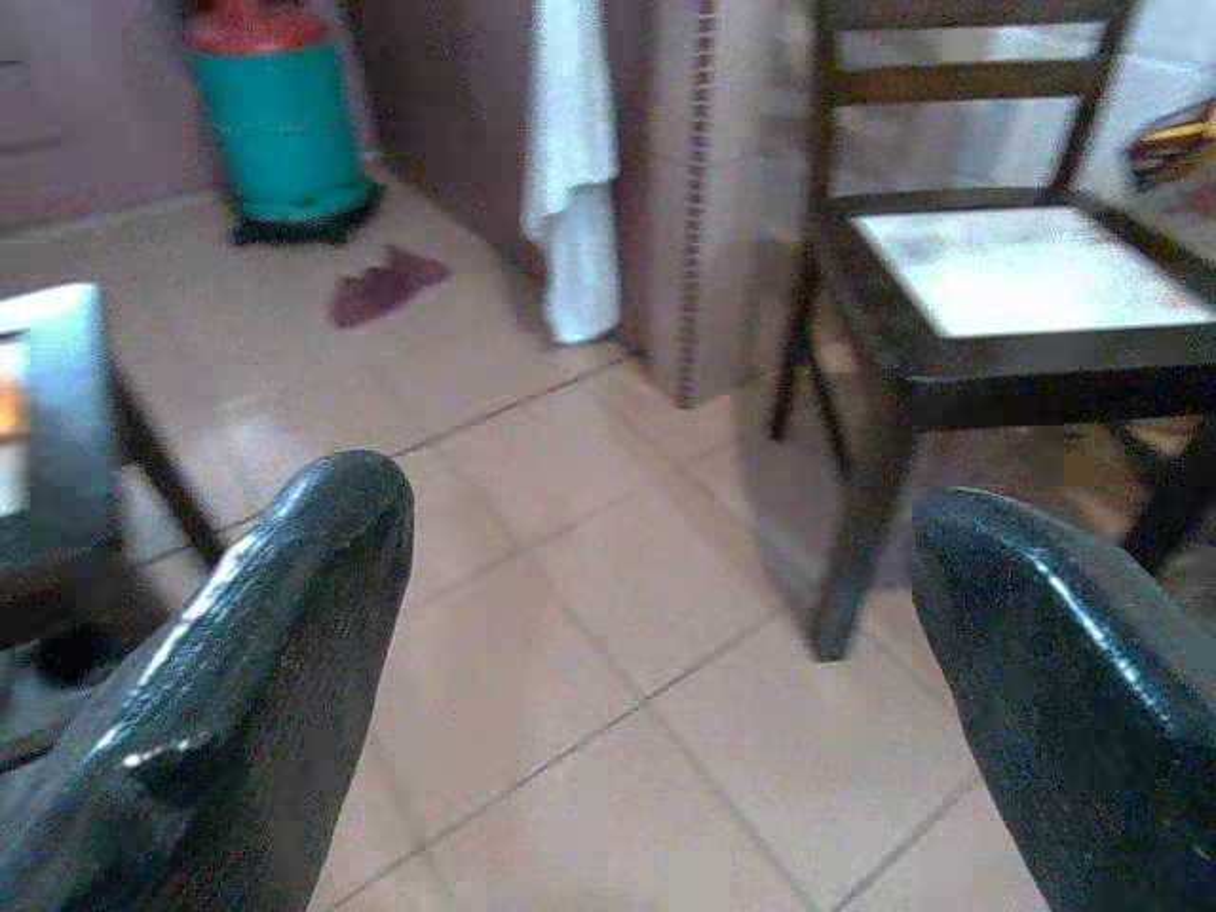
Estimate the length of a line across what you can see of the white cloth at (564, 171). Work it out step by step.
True size ≈ 13.5 cm
Opposite edges: (527, 171), (618, 171)
Size in pixels = 618 − 527 = 91 px
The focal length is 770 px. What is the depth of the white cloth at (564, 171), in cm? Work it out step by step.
Distance = focal length × true size ÷ size in pixels = 770 × 13.5 ÷ 91 = 114.2 cm
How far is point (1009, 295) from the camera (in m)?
0.742
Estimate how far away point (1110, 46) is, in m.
0.855
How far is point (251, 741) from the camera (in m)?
0.060
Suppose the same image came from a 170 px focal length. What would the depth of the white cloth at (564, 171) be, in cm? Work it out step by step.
Distance = focal length × true size ÷ size in pixels = 170 × 13.5 ÷ 91 = 25.2 cm
